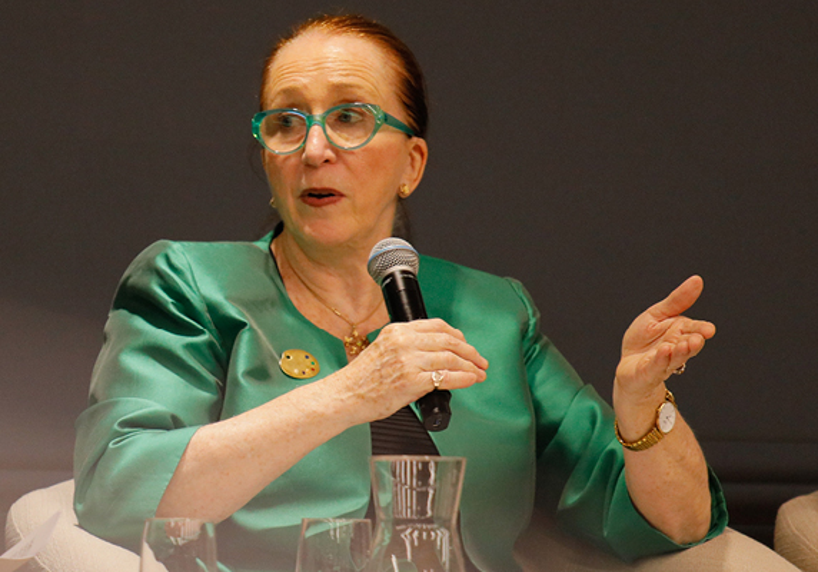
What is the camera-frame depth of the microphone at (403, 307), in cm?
552.2
